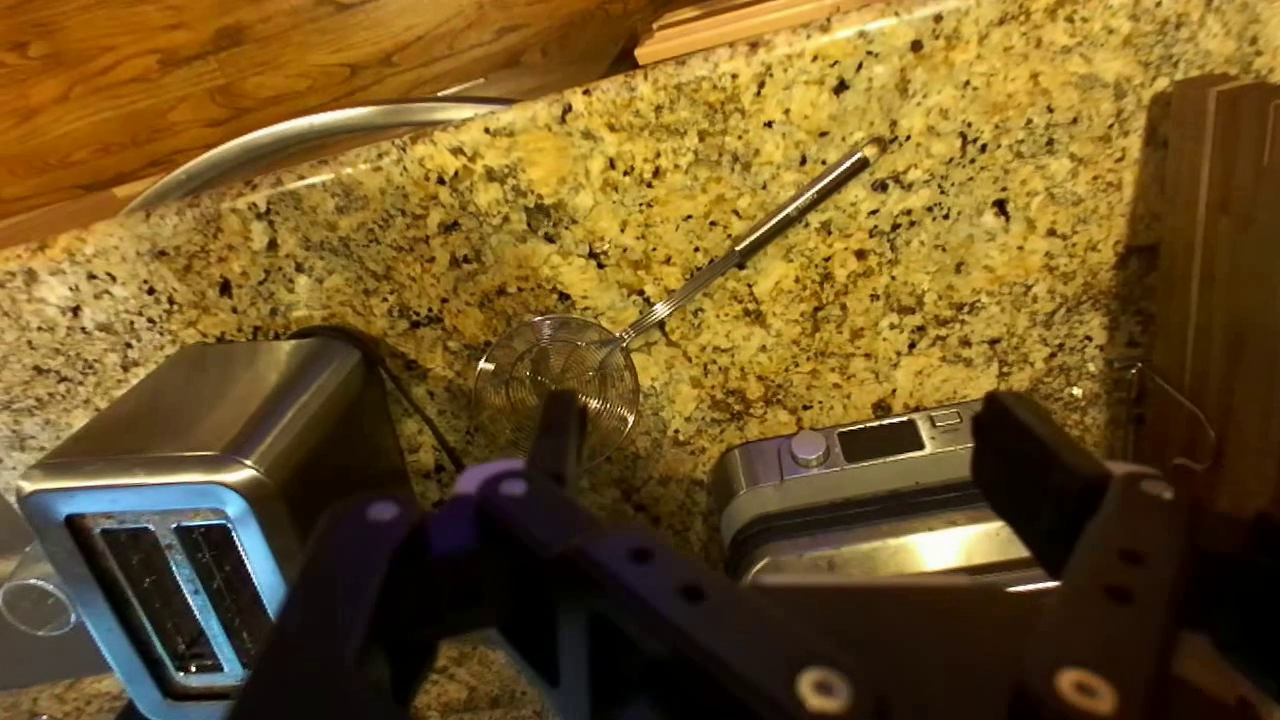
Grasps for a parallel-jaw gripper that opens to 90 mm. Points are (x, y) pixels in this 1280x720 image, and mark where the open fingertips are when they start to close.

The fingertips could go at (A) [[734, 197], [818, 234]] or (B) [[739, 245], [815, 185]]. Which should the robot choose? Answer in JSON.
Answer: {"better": "A", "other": "too_narrow"}

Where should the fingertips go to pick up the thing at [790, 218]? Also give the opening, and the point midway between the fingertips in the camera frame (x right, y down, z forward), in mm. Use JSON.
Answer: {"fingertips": [[721, 232], [748, 265]], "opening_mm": 36, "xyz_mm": [73, -91, 592]}

